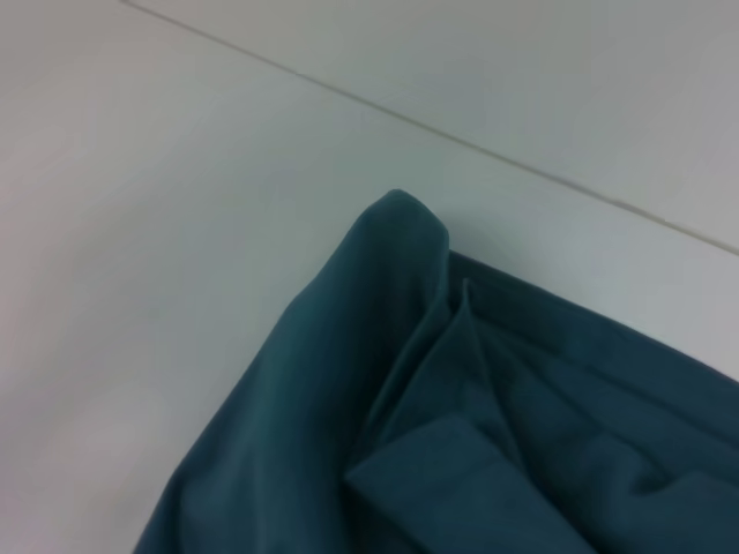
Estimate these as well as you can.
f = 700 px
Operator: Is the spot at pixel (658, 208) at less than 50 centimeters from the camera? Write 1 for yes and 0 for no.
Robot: 1
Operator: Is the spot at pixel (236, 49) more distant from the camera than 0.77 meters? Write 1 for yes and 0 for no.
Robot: 0
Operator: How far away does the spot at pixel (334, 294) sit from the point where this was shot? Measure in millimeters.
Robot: 285 millimeters.
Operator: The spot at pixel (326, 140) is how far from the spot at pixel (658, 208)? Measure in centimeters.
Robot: 18.4 centimeters.
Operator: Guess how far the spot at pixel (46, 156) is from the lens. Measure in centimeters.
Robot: 43.2 centimeters.
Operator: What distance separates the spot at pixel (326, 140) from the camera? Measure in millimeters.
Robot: 405 millimeters.
